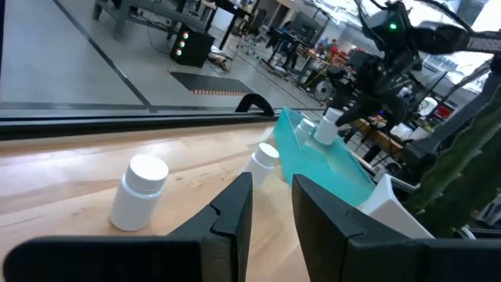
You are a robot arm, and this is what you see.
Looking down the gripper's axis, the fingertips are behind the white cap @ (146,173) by 4.3 in.
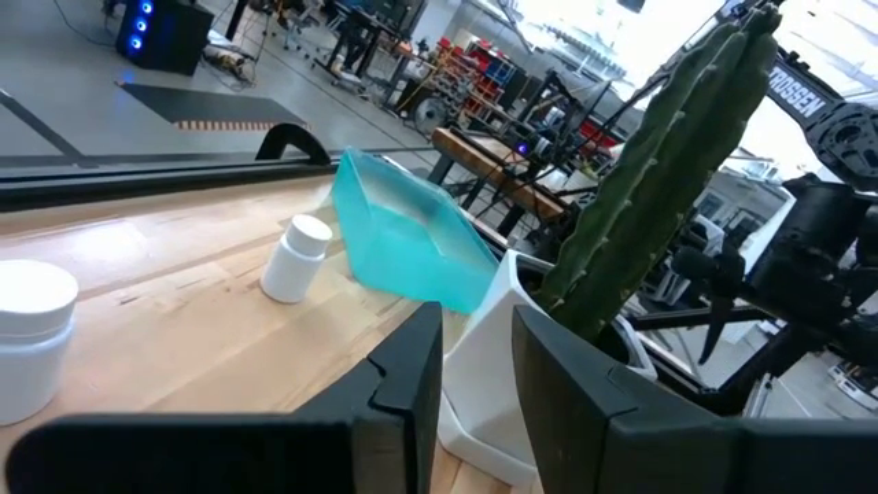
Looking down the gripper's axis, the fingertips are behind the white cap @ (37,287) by 3.2 in.
